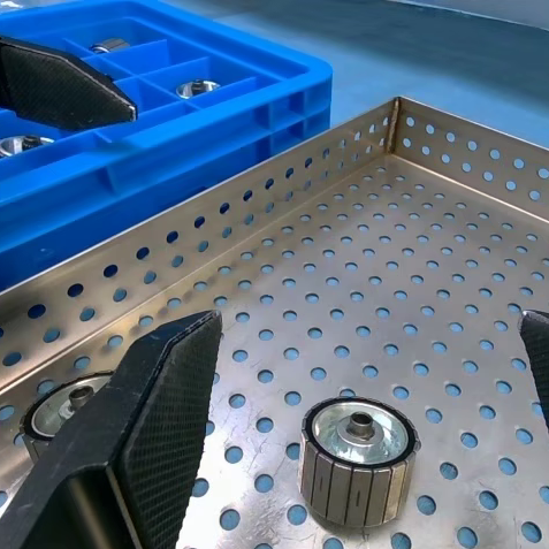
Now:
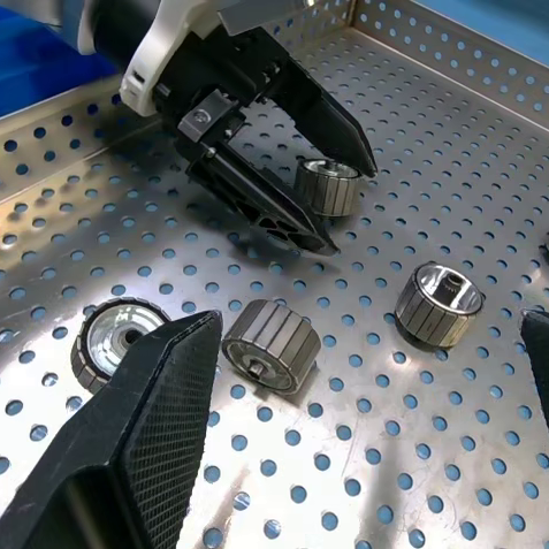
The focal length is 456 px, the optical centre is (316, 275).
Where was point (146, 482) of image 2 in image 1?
on the gripper
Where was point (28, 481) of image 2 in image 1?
on the gripper
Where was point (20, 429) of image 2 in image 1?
out of view
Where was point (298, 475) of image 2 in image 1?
out of view
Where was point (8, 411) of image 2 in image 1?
out of view
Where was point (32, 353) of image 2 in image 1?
out of view
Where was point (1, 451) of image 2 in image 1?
out of view
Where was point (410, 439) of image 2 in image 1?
out of view
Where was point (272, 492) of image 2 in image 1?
out of view
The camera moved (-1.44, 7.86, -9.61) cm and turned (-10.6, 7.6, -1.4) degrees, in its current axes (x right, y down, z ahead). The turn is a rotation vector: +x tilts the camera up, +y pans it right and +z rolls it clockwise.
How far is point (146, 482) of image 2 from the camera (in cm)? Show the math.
In image 1: it moves with the camera, so can't triangulate
Depth ≈ 6.3 cm
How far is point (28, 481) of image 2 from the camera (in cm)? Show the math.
In image 1: it moves with the camera, so can't triangulate
Depth ≈ 5.5 cm
